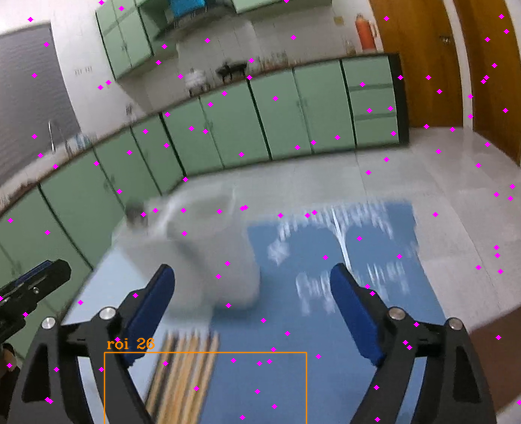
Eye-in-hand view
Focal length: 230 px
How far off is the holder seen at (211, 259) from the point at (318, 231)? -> ~7.0 in
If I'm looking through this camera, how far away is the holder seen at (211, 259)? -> ~8.4 in
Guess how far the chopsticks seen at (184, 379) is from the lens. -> ~7.3 in
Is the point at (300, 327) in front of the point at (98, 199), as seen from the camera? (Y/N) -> Y
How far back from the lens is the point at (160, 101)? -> ~93.6 in
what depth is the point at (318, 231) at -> ~13.0 in
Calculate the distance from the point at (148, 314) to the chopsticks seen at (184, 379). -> ~7.1 in
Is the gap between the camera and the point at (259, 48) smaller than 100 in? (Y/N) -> Y
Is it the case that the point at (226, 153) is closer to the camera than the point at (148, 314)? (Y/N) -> N
